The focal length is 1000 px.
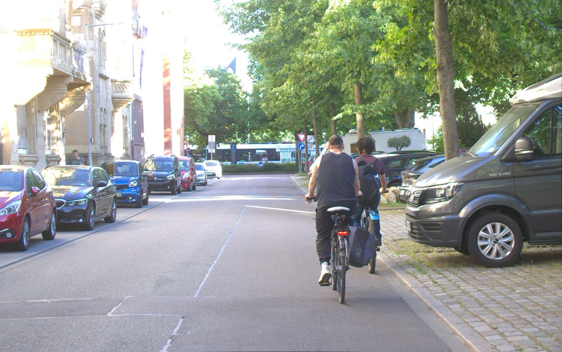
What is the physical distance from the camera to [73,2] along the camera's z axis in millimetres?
31940

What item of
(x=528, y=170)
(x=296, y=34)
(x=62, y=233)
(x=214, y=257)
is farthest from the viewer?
(x=296, y=34)

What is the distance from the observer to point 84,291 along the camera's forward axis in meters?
11.9

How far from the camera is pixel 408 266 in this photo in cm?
1391

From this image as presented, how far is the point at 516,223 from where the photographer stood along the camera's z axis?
12.9 meters

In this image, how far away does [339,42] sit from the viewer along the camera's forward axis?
25.3m

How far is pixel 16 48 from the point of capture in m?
29.3

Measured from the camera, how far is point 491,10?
54.0 feet

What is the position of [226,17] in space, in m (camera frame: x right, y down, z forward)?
(-1.52, -4.46, 29.09)

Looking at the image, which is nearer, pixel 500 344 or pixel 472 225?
pixel 500 344

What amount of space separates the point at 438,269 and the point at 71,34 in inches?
847

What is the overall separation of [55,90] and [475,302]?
81.3 feet

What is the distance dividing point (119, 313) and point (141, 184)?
22694 mm

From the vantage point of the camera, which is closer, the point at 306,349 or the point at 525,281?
the point at 306,349

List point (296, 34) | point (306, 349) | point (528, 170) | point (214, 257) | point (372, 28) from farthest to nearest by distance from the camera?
1. point (296, 34)
2. point (372, 28)
3. point (214, 257)
4. point (528, 170)
5. point (306, 349)

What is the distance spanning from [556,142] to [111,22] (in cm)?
3600

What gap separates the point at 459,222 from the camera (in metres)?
12.7

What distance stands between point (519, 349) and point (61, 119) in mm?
30062

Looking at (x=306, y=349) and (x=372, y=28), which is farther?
(x=372, y=28)

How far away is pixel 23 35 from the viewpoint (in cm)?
2975

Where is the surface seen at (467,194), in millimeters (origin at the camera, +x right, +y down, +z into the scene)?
(2392, 281, 12767)

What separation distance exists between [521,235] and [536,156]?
1.11 meters

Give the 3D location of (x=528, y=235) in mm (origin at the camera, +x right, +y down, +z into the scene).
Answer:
(3175, 799, 12767)
